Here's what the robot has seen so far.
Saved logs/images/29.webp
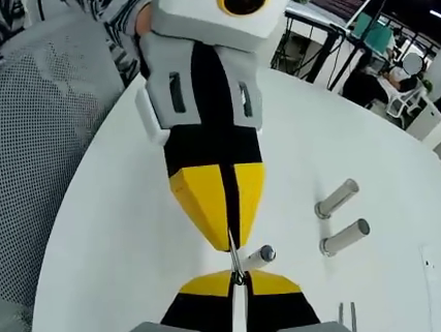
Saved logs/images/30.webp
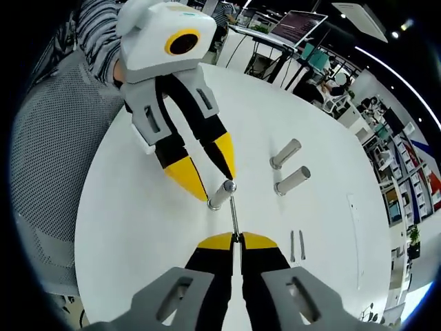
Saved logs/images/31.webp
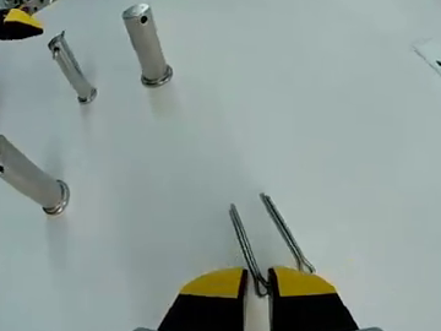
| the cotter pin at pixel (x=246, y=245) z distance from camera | 132 mm. |
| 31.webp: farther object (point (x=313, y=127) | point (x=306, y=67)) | Point (x=306, y=67). |
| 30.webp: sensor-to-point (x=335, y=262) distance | 193 mm. |
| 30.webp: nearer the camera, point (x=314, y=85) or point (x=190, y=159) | Point (x=190, y=159). |
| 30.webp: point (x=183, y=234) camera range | 153 mm. |
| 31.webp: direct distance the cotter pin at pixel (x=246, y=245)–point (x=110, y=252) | 78 mm. |
